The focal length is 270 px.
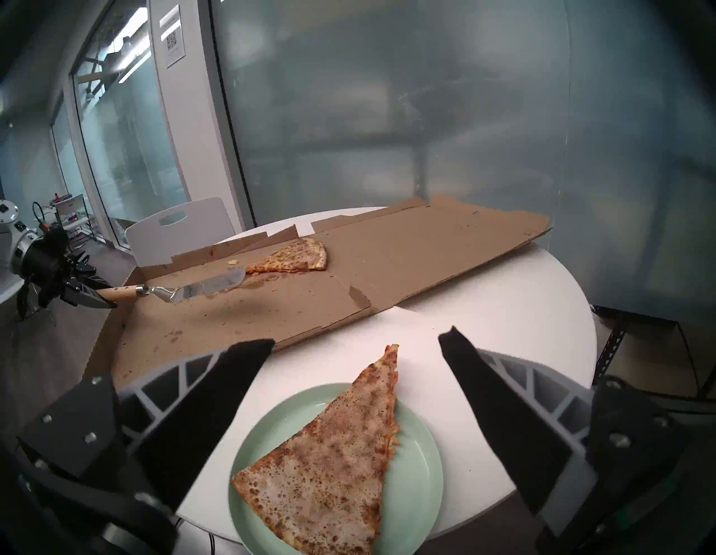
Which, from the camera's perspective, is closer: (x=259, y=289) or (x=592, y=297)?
(x=259, y=289)

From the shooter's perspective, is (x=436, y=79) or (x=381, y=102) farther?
(x=381, y=102)

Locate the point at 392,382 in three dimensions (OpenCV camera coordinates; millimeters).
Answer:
(39, 112, 269)

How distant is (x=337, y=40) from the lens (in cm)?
81.9

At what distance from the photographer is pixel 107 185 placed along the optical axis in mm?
2608

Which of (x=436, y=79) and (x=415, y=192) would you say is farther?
(x=415, y=192)

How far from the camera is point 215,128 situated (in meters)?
1.20

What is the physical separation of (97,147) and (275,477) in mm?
3808

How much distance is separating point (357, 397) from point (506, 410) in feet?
0.73

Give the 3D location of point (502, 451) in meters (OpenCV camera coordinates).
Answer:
(0.042, 0.051, 0.069)

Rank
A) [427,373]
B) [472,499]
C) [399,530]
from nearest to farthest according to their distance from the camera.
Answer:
1. [399,530]
2. [472,499]
3. [427,373]

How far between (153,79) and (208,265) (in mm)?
1499

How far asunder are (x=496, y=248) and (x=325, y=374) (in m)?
0.43

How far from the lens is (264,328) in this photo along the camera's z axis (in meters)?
0.42

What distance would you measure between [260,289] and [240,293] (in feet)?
0.13

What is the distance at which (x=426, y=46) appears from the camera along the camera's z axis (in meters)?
0.71

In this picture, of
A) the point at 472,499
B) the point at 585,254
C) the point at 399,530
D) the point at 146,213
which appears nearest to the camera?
the point at 399,530

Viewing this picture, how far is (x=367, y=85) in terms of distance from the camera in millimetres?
854

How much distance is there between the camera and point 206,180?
1.40 meters

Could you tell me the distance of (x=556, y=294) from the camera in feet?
1.35

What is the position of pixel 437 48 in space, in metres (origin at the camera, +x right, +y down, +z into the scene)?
(0.241, -0.643, 0.695)

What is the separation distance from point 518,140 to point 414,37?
430 millimetres

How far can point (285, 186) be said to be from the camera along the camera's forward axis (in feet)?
4.11
